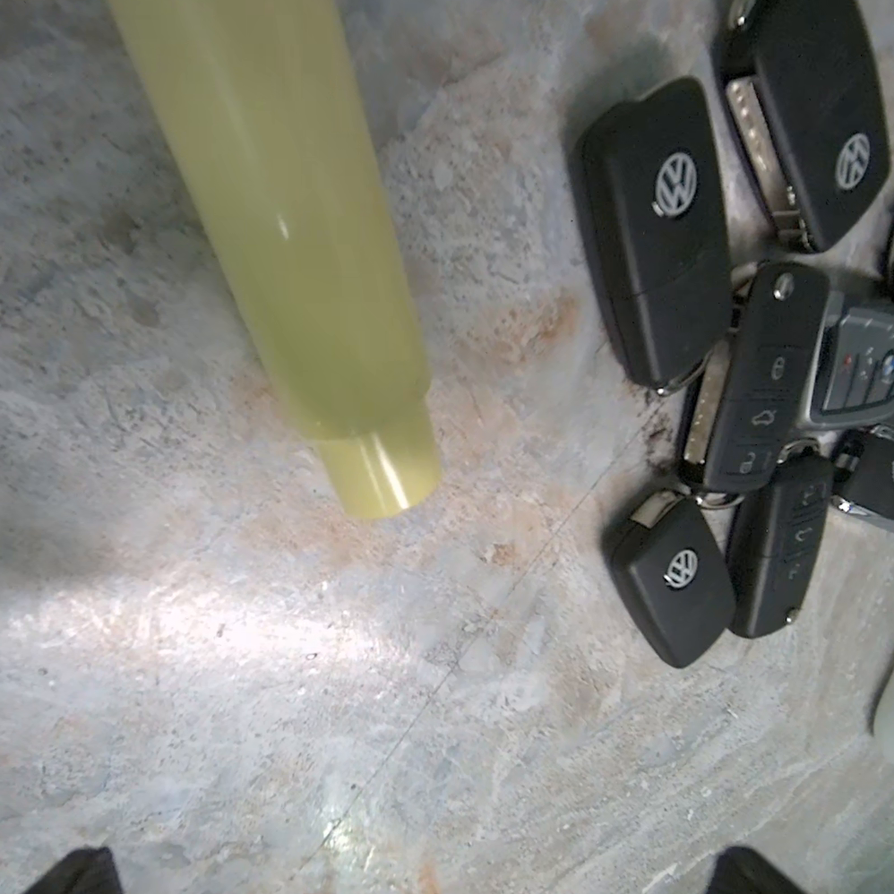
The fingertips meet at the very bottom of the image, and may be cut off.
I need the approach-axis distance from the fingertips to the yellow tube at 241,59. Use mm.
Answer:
42
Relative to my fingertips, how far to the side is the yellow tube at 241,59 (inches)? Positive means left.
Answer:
0.9
